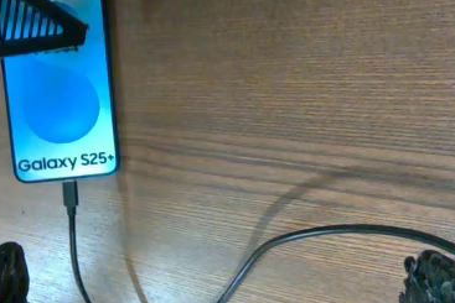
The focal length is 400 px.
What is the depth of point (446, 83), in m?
0.20
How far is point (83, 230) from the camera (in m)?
0.34
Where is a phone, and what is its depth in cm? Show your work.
Location: (57, 82)
Endpoints: (4, 75), (109, 65)
Size in the image = √((109 - 4)² + (75 - 65)²) = 105 px
Physical size ≈ 7.9 cm
Distance = focal length · physical size / size in the image = 400 · 7.9 / 105 = 30.1 cm
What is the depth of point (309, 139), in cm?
24.0
